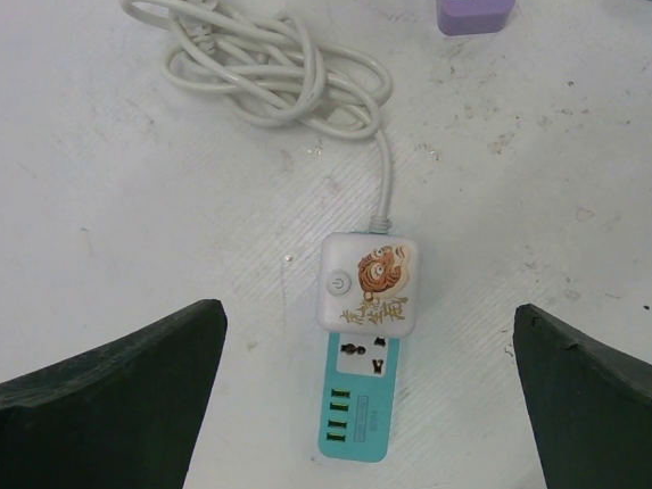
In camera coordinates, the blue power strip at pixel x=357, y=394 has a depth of 33.9 centimeters.
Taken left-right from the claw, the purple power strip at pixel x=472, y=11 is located 6.1 centimeters to the right.
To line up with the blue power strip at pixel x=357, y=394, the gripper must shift left.
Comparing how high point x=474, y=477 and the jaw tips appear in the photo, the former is lower.
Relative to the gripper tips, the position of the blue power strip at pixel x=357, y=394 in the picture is lower.
